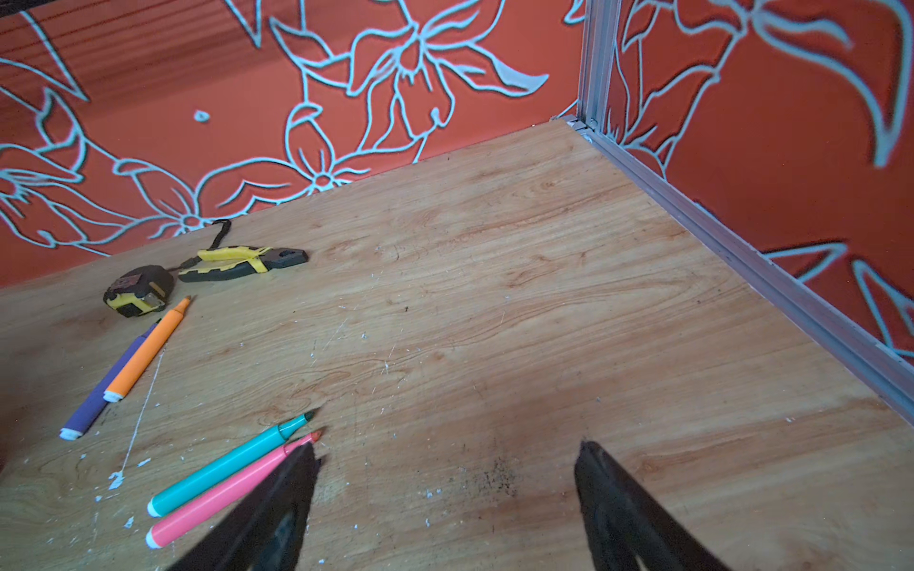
If this image were rotated 180 degrees, which side of the gripper would the pink pen at (185, 516) be on, right or left?
a. left
b. right
b. right
Sweeping the green pen at (249, 453) closer to the purple pen at (87, 413): fingers go on which side of the green pen at (249, 453), right or left, in the camera view?
a. left
b. right
b. right
To bring the pink pen at (185, 516) to the middle of the view, should the viewport pan left or right?
a. right
b. left
b. left
If the image gets a direction arrow showing which way the gripper must move to reach the purple pen at (87, 413), does it point right or left?
a. left
b. right
a. left
